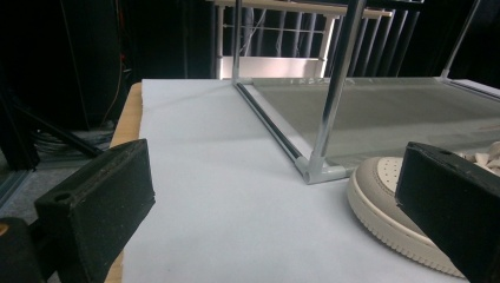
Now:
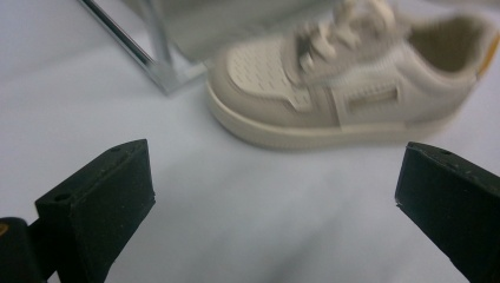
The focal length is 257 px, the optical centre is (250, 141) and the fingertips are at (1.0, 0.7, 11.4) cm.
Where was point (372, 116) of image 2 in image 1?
out of view
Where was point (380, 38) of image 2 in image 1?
out of view
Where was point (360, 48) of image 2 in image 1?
out of view
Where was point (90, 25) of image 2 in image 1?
[257, 123]
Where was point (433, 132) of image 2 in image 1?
out of view
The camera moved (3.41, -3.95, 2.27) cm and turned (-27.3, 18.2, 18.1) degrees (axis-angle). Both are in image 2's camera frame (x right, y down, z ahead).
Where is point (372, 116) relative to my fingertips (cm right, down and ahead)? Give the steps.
Match in image 1: out of view, so can't triangulate
Depth ≈ 15.1 cm
Right of the camera = (x - centre x) * depth / focal length = (372 - 250) * 15.1 / 257 = 7.2 cm
Down from the camera = (y - centre y) * depth / focal length = (116 - 141) * 15.1 / 257 = -1.5 cm
From the fingertips = (right, down, depth) - fingertips = (7.2, -1.5, 15.1) - (1.0, 0.7, 11.4) = (6.2, -2.2, 3.7) cm
Between the fingers? no
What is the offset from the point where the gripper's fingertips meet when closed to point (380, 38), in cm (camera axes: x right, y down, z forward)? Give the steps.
Match in image 1: out of view, so can't triangulate
Depth ≈ 13.9 cm
Right of the camera = (x - centre x) * depth / focal length = (380 - 250) * 13.9 / 257 = 7.0 cm
Down from the camera = (y - centre y) * depth / focal length = (38 - 141) * 13.9 / 257 = -5.6 cm
From the fingertips = (right, down, depth) - fingertips = (7.0, -5.6, 13.9) - (1.0, 0.7, 11.4) = (6.0, -6.3, 2.5) cm
Between the fingers? no
